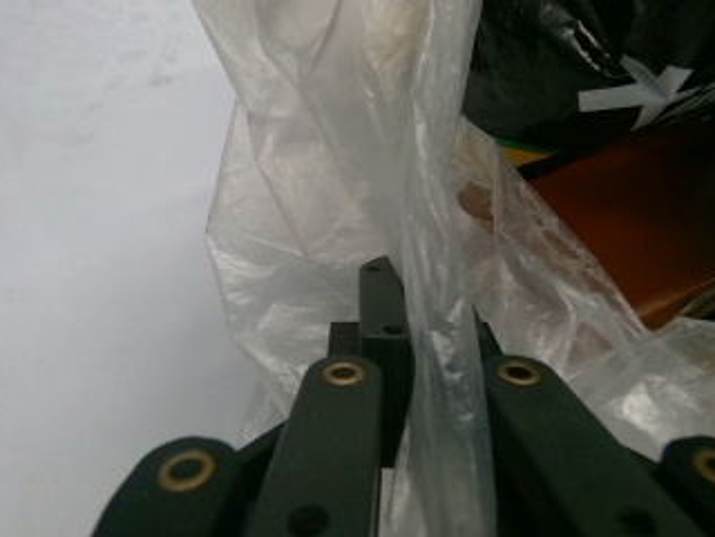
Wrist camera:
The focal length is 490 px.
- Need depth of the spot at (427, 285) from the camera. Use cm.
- 8.5 cm
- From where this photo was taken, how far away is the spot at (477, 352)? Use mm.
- 78 mm
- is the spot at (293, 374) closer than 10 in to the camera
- yes
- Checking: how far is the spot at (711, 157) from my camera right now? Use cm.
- 16.6 cm
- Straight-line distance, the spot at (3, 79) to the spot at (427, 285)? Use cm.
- 26.5 cm
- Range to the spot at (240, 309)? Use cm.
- 16.2 cm
